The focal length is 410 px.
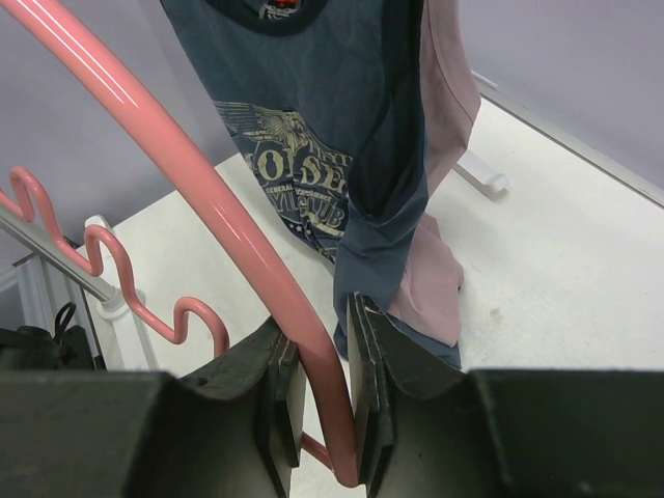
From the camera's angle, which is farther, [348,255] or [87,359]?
[87,359]

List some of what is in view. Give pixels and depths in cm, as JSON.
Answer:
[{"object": "pink bar", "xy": [324, 405], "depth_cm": 11.2}, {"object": "pale pink garment", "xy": [441, 135], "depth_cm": 40.7}]

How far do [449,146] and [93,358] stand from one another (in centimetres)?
52.9

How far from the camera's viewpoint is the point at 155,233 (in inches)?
26.08

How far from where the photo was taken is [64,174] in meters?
0.615

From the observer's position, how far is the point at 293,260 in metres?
0.577

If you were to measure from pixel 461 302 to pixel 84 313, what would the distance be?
1.743 feet

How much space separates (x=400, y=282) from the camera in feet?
1.496

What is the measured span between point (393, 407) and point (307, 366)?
1.68 inches

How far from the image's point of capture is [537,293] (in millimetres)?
480

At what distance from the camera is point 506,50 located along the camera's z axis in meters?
0.630

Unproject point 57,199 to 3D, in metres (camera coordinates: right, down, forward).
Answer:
(-0.427, -0.075, 0.633)

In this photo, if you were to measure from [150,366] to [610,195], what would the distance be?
63.5 cm

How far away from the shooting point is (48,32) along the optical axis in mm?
86

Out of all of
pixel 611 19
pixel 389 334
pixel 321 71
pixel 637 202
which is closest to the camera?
pixel 389 334

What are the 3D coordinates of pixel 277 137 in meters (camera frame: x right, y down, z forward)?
(-0.065, -0.136, 0.505)

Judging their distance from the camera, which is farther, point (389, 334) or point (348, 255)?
point (348, 255)

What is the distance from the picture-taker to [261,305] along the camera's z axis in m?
0.548
